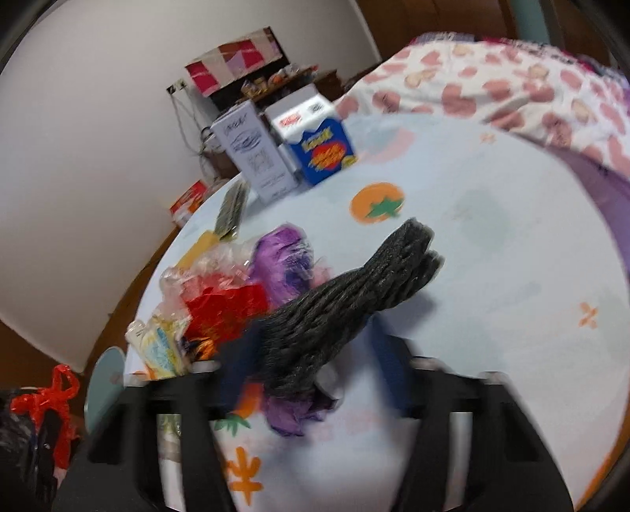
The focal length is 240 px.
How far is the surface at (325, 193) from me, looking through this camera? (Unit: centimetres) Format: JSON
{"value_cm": 27.9}
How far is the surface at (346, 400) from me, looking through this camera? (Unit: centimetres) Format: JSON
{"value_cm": 13.7}
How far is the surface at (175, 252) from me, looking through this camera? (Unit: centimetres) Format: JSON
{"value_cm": 35.3}
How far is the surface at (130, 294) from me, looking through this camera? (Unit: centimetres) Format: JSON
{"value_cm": 165.9}
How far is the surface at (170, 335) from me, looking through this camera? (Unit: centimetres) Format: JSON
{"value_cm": 17.4}
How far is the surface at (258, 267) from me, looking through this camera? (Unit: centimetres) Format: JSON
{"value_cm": 16.3}
